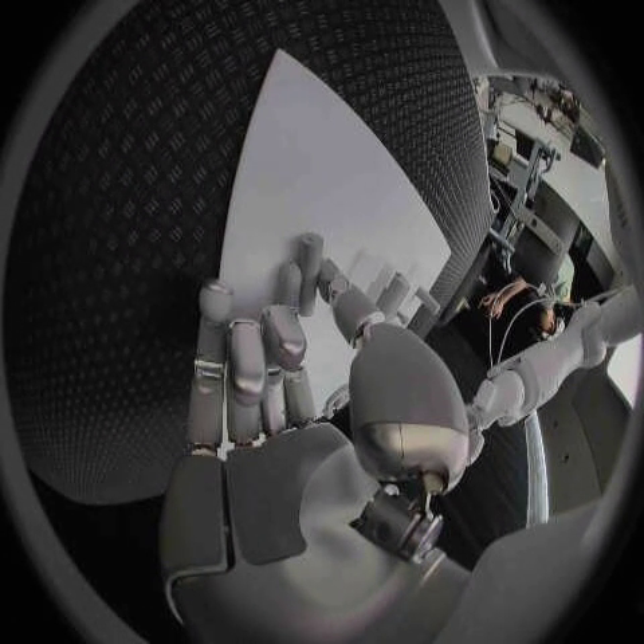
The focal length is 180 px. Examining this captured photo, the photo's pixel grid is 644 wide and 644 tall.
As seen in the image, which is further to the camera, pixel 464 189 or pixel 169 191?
pixel 464 189

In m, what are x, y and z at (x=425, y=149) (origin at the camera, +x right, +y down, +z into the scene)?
(0.101, -0.128, 0.120)

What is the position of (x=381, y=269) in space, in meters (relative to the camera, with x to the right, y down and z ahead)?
(0.068, -0.044, 0.178)

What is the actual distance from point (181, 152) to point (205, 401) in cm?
9.7

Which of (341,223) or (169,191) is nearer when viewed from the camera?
(169,191)

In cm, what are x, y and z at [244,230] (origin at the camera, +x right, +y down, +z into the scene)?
(-3.9, -3.9, 8.8)

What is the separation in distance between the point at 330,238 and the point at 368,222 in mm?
36

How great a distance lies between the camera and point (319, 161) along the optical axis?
0.283 feet

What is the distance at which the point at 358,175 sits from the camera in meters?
0.103

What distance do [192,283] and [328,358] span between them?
17.4 cm

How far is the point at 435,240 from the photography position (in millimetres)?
215

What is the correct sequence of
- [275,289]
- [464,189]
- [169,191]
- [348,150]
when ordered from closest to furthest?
1. [169,191]
2. [348,150]
3. [275,289]
4. [464,189]

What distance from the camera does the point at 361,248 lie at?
5.72 inches

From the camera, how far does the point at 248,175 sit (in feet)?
0.238

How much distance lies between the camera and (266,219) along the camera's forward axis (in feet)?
0.299

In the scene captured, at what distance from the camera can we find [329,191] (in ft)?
0.329

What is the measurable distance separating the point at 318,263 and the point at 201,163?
0.272 ft

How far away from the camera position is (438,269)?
0.282 metres

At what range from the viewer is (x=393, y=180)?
0.390 ft

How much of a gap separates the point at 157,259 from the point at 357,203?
12.9 centimetres

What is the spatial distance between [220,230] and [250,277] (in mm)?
29

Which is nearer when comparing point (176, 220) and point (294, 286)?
point (176, 220)

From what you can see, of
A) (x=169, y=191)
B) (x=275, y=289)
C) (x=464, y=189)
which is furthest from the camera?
(x=464, y=189)
